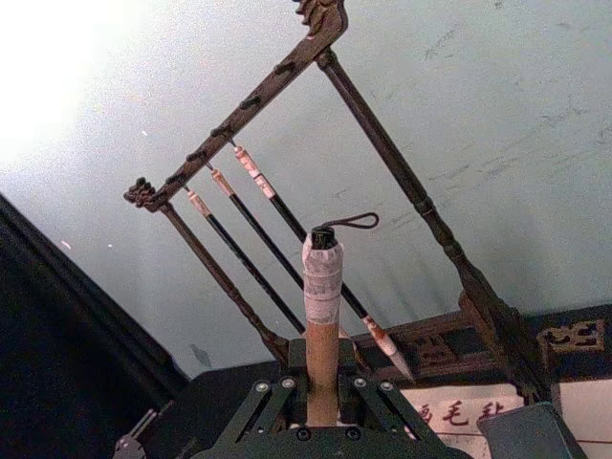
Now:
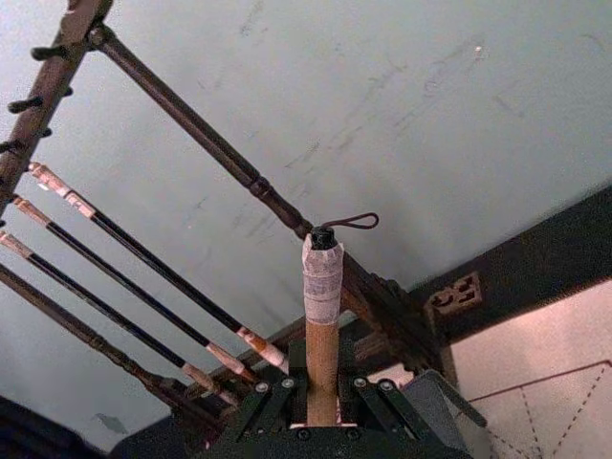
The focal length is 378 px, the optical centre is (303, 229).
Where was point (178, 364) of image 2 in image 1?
[299, 330]
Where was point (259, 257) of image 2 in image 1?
[378, 252]
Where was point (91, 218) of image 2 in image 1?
[270, 199]
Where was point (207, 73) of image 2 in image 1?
[382, 84]
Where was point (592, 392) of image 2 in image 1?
out of view
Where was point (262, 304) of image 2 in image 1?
[367, 293]
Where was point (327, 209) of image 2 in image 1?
[459, 226]
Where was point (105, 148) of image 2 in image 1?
[269, 131]
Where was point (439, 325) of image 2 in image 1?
[552, 361]
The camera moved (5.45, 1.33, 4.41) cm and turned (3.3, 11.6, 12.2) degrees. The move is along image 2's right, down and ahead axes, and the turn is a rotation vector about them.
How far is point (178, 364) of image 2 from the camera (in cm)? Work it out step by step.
Match in image 1: (299, 330)
Lens distortion: small
Corrected for the turn = (299, 330) rotated by (-3.3, -11.6, -12.2) degrees = (246, 362)
Shift in x = 246 - 178 = 68 px
Pixels from centre = 246 - 303 = -57 px
Depth = (focal length × move right - pixels from centre × move ahead) / shift = (378 × 5.45 - (-57) × 4.41) / 68 = (2060.1 - (-251.37)) / 68 = 2311.47 / 68 = 34.0 cm
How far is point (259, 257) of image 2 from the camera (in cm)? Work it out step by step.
Match in image 1: (378, 252)
Lens distortion: small
Corrected for the turn = (378, 252) rotated by (-3.3, -11.6, -12.2) degrees = (307, 265)
Shift in x = 307 - 259 = 48 px
Pixels from centre = 307 - 303 = 4 px
Depth = (focal length × move right - pixels from centre × move ahead) / shift = (378 × 5.45 - 4 × 4.41) / 48 = (2060.1 - 17.64) / 48 = 2042.46 / 48 = 42.6 cm
